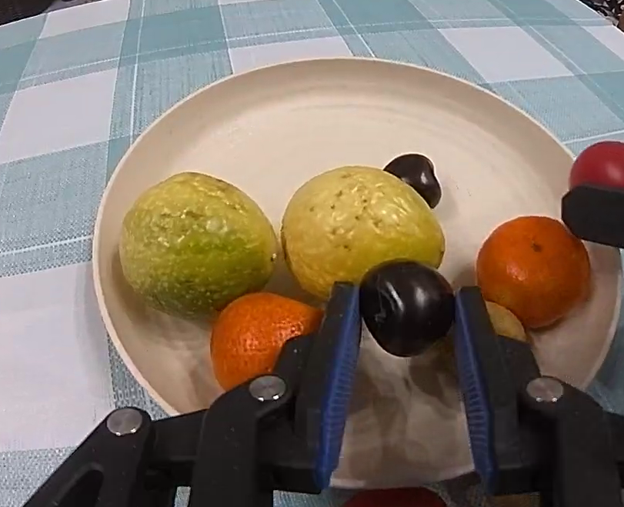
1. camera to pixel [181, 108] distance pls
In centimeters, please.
I'd say 23.5 cm.
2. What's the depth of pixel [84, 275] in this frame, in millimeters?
The depth is 212 mm.
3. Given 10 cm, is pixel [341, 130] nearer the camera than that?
No.
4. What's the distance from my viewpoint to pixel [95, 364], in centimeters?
Pixel [95, 364] sits about 18.6 cm away.
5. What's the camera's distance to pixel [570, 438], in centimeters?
It's roughly 6.3 cm from the lens.
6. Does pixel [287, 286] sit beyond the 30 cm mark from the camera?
No.
